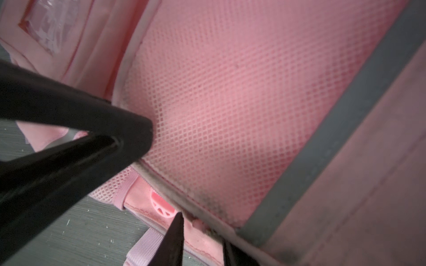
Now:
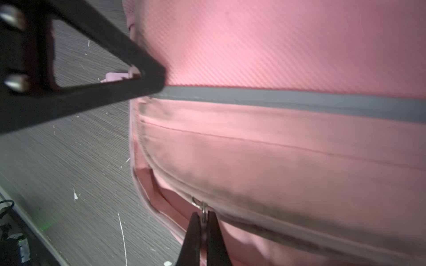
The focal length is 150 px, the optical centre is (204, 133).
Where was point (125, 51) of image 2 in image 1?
moved
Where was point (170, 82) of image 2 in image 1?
moved
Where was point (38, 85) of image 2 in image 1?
moved
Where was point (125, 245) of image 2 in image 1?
out of view
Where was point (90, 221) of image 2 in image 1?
out of view
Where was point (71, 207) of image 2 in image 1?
out of view
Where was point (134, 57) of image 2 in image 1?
moved
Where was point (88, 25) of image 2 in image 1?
moved
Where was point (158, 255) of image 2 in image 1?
out of view
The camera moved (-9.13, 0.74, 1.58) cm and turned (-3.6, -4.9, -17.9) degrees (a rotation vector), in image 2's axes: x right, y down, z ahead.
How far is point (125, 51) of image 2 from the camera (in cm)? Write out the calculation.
Match in image 1: it moved, so can't triangulate
Estimated depth ≈ 6.9 cm
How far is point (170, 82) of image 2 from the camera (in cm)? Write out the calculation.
Match in image 1: it moved, so can't triangulate
Estimated depth ≈ 8.2 cm
